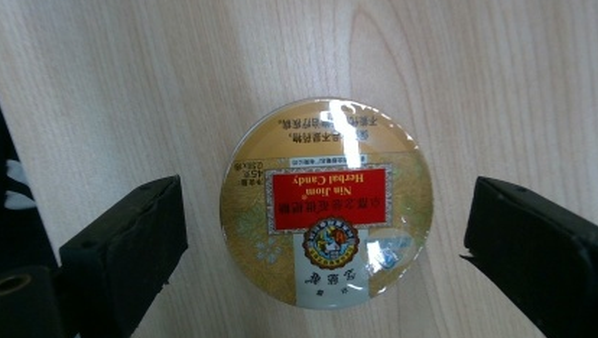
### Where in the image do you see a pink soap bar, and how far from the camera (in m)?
This image doesn't seem to have a pink soap bar in it.

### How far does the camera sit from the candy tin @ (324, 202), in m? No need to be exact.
0.10 meters.

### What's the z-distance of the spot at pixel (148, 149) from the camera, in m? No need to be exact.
0.11 meters.

